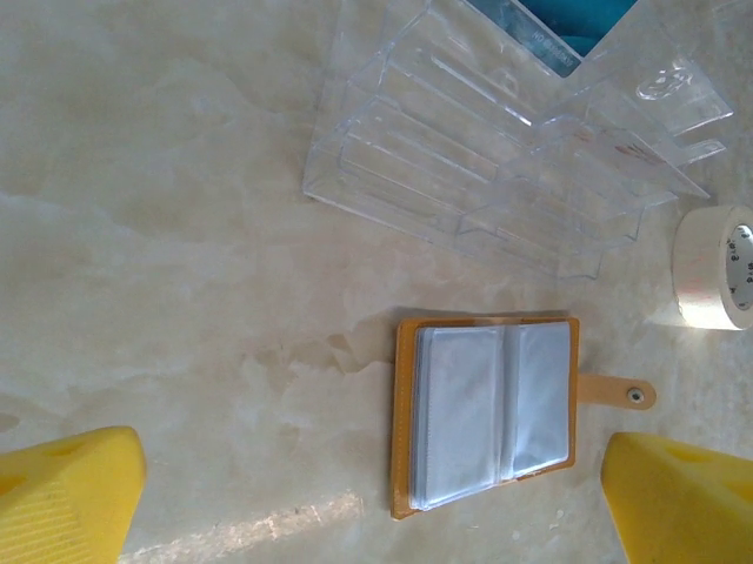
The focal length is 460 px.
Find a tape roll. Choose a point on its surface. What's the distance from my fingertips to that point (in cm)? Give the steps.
Where the fingertips would meet: pixel (372, 454), depth ~ 9.4 cm
Tape roll: pixel (715, 268), depth ~ 39.3 cm
Ahead = object depth - fingertip depth = 39.3 - 9.4 = 29.9 cm
Right of the fingertips ~ 29.8 cm
Down from the fingertips ~ -4.9 cm
Straight-line distance = sqrt(ahead**2 + right**2 + down**2) = sqrt(29.9**2 + 29.8**2 + (-4.9)**2) = 42.5 cm
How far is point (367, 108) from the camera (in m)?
0.236
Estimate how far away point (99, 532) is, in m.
0.080
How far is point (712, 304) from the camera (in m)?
0.402
